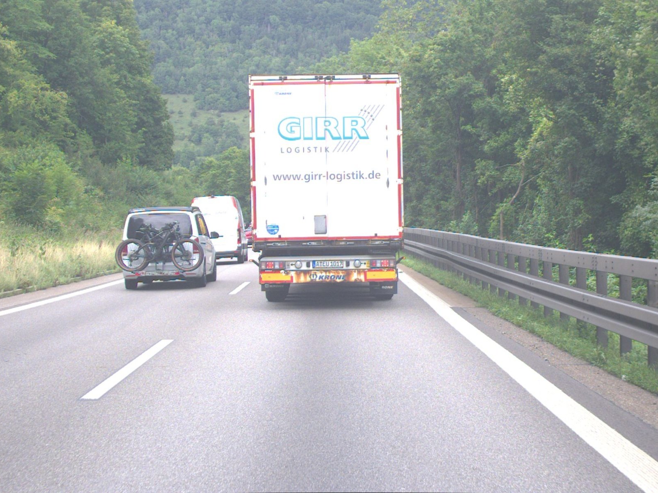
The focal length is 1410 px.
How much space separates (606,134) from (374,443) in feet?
114

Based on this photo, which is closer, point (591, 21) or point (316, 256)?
point (316, 256)

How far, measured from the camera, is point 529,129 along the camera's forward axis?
5891 cm

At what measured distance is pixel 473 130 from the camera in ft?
225

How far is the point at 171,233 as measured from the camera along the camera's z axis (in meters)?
31.3

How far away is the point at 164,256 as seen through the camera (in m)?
31.1

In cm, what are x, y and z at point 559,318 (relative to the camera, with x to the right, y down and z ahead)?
(328, 102, 1999)

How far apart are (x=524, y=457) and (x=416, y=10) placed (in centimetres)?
7201

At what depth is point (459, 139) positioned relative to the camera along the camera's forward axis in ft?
249

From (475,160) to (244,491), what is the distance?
62124 millimetres

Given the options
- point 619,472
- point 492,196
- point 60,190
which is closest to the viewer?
point 619,472

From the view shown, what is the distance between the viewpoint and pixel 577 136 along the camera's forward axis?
4748 centimetres

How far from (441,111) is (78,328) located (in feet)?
170

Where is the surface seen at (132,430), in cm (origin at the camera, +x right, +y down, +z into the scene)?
(-142, 132, 1018)

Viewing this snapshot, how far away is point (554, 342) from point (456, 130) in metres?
53.2

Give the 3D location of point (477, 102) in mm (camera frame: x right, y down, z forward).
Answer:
(6807, -6595, 64583)

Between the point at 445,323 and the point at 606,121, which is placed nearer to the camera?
the point at 445,323

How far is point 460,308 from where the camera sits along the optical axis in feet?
78.9

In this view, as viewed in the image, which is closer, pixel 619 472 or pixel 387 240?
pixel 619 472

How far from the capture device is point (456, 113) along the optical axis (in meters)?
71.5

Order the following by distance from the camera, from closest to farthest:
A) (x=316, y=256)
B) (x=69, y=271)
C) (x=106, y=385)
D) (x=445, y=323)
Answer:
(x=106, y=385), (x=445, y=323), (x=316, y=256), (x=69, y=271)

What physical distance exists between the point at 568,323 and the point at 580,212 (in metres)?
25.1

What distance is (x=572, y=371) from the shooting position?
14274mm
